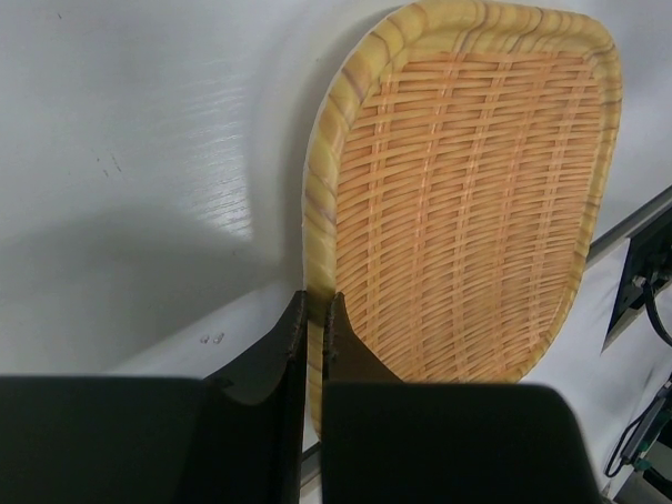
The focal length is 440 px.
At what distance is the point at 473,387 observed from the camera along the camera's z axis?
0.034m

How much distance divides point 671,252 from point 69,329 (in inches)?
19.05

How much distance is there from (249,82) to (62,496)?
120 mm

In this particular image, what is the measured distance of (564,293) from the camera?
27.2 cm

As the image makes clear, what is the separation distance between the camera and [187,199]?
129mm

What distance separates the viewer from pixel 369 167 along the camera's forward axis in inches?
6.25

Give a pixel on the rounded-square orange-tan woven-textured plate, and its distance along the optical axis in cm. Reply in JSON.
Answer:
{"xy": [470, 213], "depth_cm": 20.3}

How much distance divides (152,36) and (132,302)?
0.074m

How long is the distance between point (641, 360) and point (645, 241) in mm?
242

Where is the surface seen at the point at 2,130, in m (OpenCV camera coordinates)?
(-0.075, -0.028, 0.098)

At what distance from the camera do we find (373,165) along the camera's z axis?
160mm

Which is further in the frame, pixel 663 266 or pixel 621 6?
pixel 663 266

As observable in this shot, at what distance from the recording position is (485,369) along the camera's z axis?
25.1 centimetres

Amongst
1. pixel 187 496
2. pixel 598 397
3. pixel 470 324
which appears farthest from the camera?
pixel 598 397

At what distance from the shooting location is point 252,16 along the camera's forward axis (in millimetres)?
123

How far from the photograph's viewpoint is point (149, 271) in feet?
0.424

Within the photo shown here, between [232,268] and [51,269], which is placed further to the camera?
[232,268]

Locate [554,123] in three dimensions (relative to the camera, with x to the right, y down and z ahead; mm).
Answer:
(108, -63, 214)
